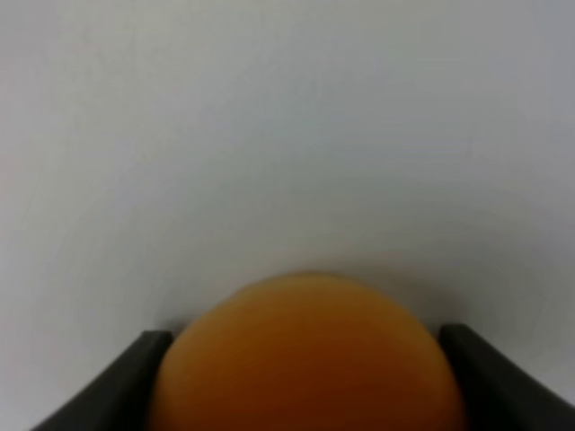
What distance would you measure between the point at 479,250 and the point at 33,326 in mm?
105

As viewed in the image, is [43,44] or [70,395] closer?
[43,44]

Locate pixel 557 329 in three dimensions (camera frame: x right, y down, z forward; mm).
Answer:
(63, 27, 131)

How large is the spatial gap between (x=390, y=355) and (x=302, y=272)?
0.035 meters

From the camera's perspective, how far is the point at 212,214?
0.122m

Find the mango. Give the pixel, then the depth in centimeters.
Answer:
[305, 360], 8.8 centimeters

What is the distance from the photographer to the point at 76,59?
0.112 metres

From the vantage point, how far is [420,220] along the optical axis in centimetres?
12.3

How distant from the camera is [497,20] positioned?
0.360 feet

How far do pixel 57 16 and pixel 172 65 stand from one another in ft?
0.078

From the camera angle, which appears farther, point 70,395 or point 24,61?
point 70,395

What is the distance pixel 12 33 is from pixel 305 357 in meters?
0.086

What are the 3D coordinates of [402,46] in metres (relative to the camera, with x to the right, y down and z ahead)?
(0.023, -0.034, 0.111)

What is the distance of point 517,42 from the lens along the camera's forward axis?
0.111 metres

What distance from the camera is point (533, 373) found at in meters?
0.135

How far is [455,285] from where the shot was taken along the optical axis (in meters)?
0.127

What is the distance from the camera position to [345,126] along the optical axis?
0.116 meters
